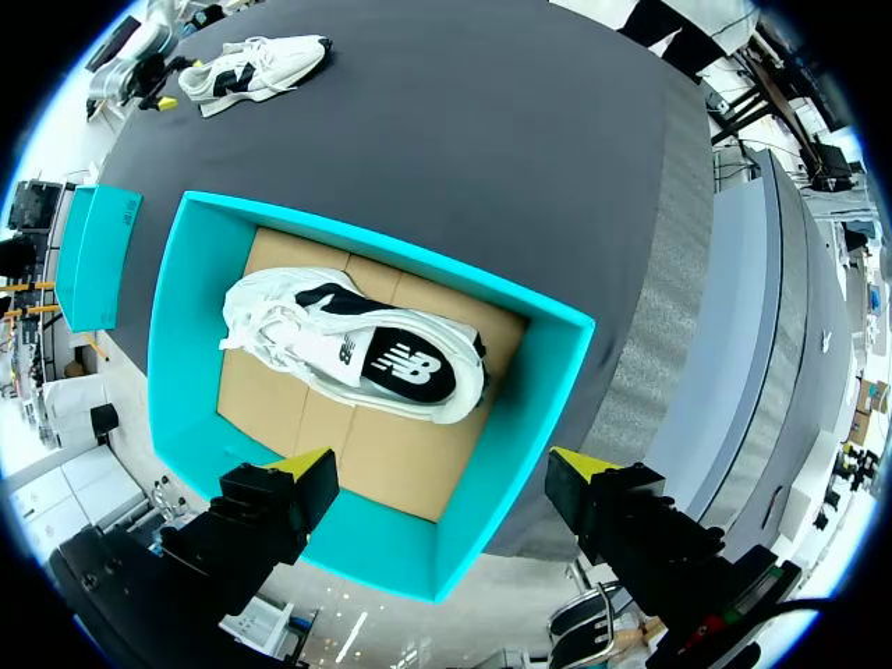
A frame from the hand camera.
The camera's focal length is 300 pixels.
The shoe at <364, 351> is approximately 0.087 metres in width.
